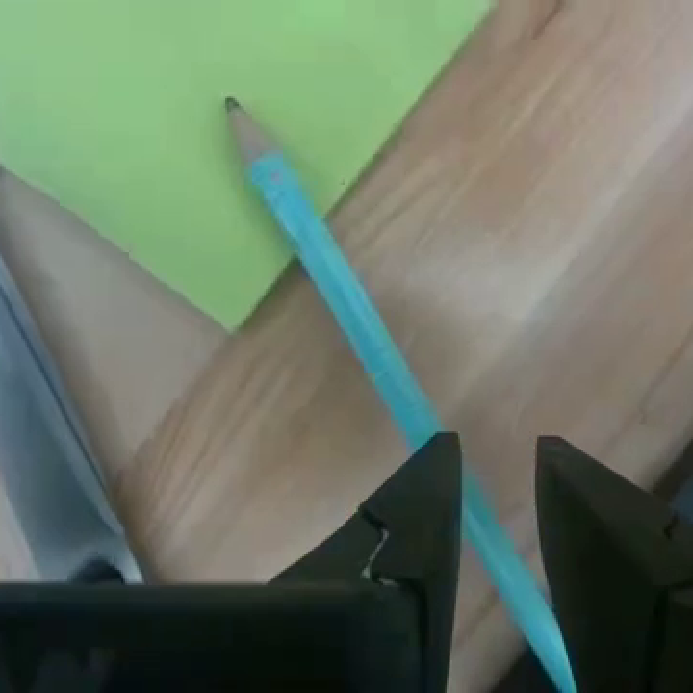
Q: Compute the lateral displacement of the shaft at [397, 387] from the center of the fingertips.
A: 0.018 meters to the left.
Q: How far is it from the fingertips to the light-blue pencil at [341, 289]?
A: 0.040 meters.
Q: Please estimate how far the shaft at [397, 387] lies ahead of the gripper tips along its pointing axis.
A: 0.013 meters.
Q: Need the vertical delta between the gripper's pointing axis and the shaft at [397, 387] in end-effector coordinates.
A: 0.007 meters up.
